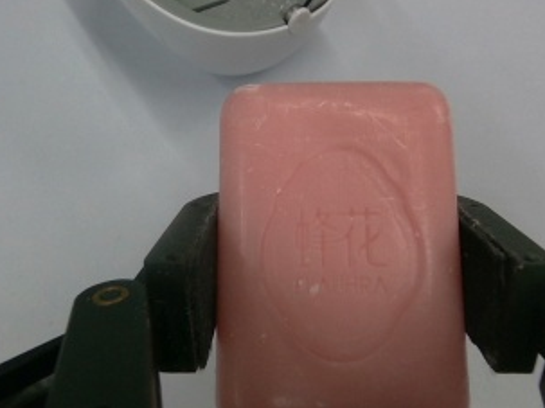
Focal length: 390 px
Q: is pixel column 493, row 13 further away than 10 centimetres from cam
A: yes
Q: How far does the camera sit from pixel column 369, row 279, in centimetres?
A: around 7.7 centimetres
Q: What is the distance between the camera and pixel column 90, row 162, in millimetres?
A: around 175 millimetres
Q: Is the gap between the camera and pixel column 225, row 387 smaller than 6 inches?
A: yes
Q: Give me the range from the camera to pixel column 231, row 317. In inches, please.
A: around 3.2 inches
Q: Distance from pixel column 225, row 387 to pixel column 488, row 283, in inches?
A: around 2.2 inches
